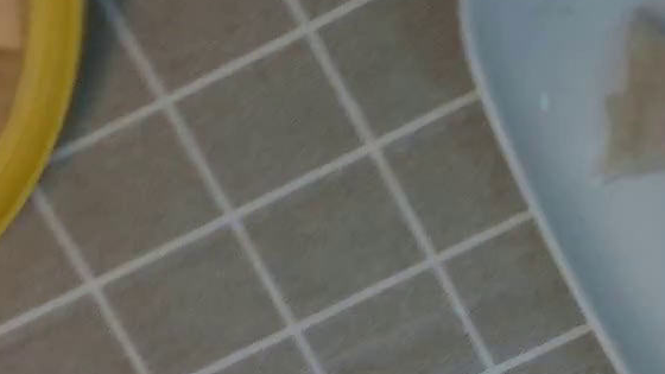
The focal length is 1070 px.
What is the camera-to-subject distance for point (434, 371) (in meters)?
0.32

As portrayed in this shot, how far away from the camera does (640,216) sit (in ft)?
1.01

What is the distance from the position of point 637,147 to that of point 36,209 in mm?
175

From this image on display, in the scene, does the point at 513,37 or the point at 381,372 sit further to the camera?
the point at 381,372

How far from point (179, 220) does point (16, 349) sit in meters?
0.06

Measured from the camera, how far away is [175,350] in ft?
1.05

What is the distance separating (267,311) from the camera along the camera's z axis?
31.8 cm

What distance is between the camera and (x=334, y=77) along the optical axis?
0.31m

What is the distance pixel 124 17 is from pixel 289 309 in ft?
0.32

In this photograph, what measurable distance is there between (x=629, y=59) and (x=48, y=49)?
16.0 centimetres

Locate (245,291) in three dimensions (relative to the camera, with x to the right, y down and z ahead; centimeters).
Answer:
(-2.6, 3.1, 31.8)

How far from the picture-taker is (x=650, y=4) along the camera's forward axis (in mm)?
302

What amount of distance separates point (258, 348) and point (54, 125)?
87 mm

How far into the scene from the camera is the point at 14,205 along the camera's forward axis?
0.30 meters

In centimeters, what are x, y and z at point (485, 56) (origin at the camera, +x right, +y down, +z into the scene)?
(4.0, -3.4, 28.5)

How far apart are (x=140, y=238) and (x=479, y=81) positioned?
0.359ft

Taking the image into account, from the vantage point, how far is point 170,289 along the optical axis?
31.8 centimetres

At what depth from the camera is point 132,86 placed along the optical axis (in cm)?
31.3

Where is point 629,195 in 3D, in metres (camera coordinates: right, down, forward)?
(0.086, 0.002, 0.308)
